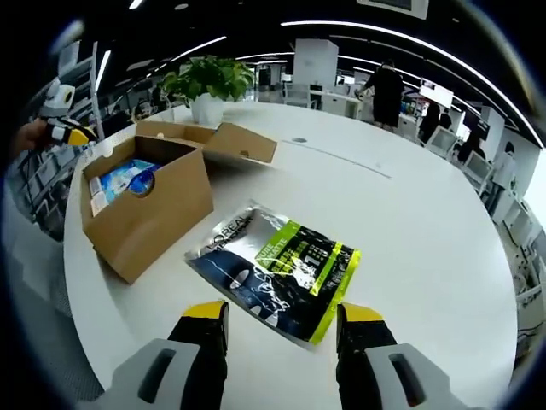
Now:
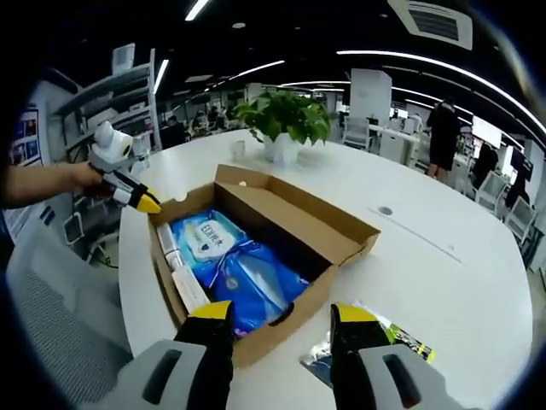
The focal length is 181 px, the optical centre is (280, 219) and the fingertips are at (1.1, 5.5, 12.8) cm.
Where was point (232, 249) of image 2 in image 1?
[140, 173]
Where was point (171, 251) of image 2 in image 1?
[96, 192]
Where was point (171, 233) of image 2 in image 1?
[98, 182]
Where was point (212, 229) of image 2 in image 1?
[131, 172]
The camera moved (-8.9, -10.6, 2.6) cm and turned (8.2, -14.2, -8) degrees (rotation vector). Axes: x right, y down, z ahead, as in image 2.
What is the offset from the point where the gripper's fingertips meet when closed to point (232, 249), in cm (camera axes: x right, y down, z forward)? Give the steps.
Same point in image 1: (140, 173)
Lens distortion: too large to triangulate
Depth ≈ 24.9 cm
Right of the camera ≈ -6.9 cm
Down from the camera ≈ 4.3 cm
From the fingertips = (right, down, depth) - fingertips = (-6.9, 4.3, 24.9) - (1.1, 5.5, 12.8) = (-8.0, -1.2, 12.1) cm
Would the fingertips close on that exact spot? no
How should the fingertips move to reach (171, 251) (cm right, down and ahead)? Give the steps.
Same point in image 1: (96, 192)
Lens distortion: too large to triangulate
Depth ≈ 24.4 cm
Right of the camera ≈ -17.3 cm
Down from the camera ≈ 5.1 cm
From the fingertips = (right, down, depth) - fingertips = (-17.3, 5.1, 24.4) - (1.1, 5.5, 12.8) = (-18.4, -0.4, 11.6) cm
Would the fingertips close on that exact spot? no
